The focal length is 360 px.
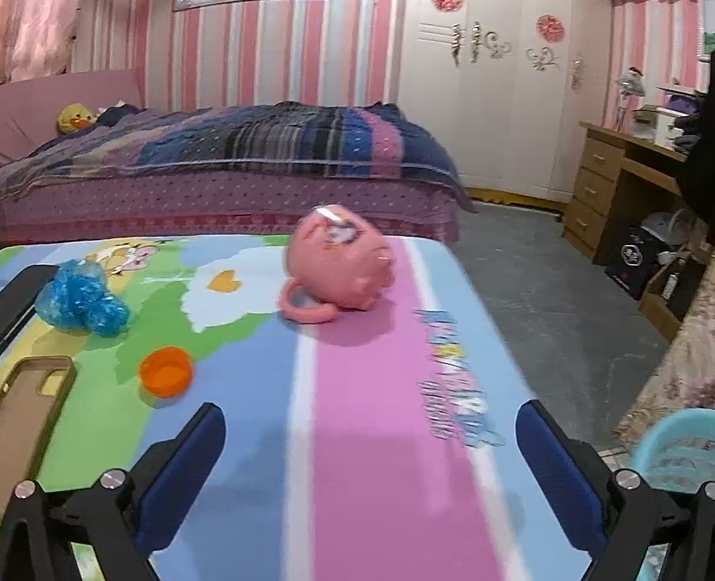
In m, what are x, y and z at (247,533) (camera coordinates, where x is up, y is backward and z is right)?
(-0.120, -0.145, -0.056)

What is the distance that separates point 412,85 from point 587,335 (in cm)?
179.4

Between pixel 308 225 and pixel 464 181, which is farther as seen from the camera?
pixel 464 181

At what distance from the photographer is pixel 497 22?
5.816 ft

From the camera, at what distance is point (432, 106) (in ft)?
6.88

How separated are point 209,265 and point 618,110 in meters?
2.57

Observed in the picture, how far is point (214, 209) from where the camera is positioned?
3.352ft

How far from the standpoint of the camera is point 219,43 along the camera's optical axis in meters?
2.31

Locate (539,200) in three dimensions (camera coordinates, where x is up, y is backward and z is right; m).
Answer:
(0.677, -2.398, 1.344)

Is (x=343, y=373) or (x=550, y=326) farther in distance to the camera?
(x=550, y=326)

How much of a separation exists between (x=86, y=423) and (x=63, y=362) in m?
0.07

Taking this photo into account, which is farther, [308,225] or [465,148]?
[465,148]

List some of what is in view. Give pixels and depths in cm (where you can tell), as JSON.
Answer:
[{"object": "pink mug", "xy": [341, 268], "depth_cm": 27.8}, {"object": "wooden desk", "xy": [620, 188], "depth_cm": 144.1}, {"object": "tan phone case", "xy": [17, 432]}, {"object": "white wardrobe", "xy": [491, 66], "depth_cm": 194.0}, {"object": "orange cap", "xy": [166, 371], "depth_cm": 22.9}]

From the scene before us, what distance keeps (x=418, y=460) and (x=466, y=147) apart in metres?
2.41

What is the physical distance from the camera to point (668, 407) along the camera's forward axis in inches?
20.39

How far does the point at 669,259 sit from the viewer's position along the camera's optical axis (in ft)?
3.88

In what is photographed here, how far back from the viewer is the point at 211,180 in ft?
3.22

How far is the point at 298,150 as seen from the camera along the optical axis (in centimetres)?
97.6
